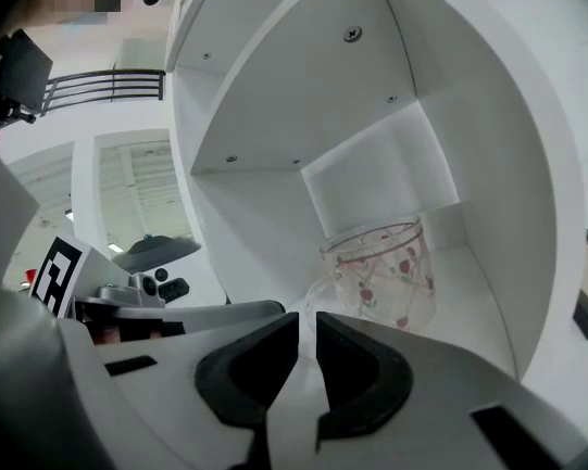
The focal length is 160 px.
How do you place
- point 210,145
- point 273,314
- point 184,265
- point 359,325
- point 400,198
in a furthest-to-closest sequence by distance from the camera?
point 184,265 → point 400,198 → point 210,145 → point 273,314 → point 359,325

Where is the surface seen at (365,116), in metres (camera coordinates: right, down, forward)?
(0.101, -0.174, 0.195)

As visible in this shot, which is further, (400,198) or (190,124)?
(400,198)

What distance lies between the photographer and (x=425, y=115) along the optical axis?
0.175 meters

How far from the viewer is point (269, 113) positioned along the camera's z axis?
5.57 inches

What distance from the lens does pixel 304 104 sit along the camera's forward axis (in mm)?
143

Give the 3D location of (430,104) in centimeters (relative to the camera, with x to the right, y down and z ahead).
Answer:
(19.4, -19.1, 15.3)

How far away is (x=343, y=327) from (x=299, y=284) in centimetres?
20.0

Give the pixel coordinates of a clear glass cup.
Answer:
[383,272]

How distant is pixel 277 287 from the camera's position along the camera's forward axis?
0.248 meters

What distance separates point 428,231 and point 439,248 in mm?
32

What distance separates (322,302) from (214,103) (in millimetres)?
271

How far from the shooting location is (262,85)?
0.104 meters

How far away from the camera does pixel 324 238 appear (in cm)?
35.5

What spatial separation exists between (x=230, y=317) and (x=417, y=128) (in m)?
0.336

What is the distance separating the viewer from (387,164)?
0.248 meters

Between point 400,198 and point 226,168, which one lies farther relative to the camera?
point 400,198

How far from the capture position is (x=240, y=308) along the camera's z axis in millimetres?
91
